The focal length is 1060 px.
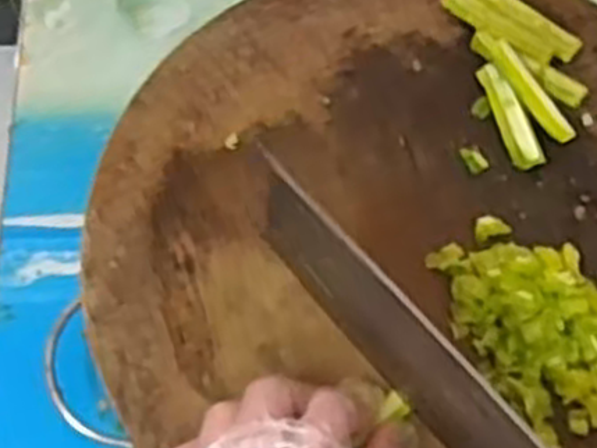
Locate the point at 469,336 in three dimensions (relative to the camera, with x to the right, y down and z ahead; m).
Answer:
(0.082, 0.053, 0.515)

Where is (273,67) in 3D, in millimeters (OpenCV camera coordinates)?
(-14, -86, 574)

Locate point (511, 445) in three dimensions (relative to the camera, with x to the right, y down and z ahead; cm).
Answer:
(8.1, 8.4, 41.7)

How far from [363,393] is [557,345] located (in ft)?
0.30

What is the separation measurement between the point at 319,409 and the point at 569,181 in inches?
7.53

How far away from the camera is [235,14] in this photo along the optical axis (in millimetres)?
588

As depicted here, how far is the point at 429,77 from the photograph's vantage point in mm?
574

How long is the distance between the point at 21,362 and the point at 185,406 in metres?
0.10

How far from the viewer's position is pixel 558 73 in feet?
1.86

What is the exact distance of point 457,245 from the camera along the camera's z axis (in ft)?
1.76

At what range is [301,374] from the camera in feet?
1.66

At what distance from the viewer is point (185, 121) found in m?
0.56

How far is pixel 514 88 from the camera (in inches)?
22.02

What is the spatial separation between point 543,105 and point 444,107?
0.169 ft

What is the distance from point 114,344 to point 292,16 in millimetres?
208

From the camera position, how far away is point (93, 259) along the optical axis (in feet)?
1.73

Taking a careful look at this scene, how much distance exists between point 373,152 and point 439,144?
3.5 centimetres

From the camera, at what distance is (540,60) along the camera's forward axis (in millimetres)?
571
